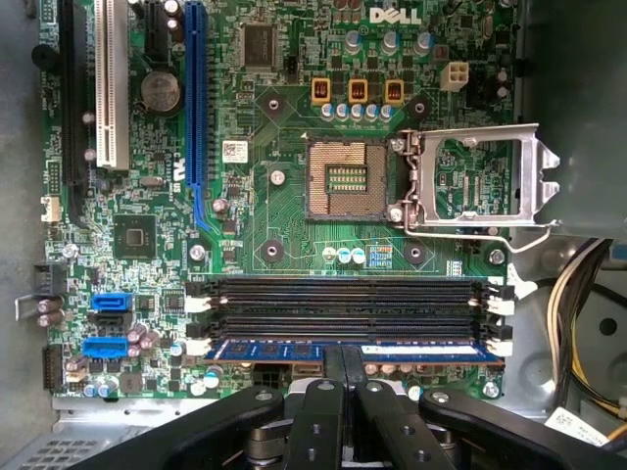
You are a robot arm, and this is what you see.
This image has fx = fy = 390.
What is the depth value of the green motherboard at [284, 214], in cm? 20 cm.
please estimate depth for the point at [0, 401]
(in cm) 18 cm.
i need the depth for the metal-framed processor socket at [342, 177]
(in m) 0.20 m.
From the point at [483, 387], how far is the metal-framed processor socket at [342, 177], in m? 0.14 m.
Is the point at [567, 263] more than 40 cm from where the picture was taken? No.
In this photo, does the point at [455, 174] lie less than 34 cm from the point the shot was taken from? Yes.
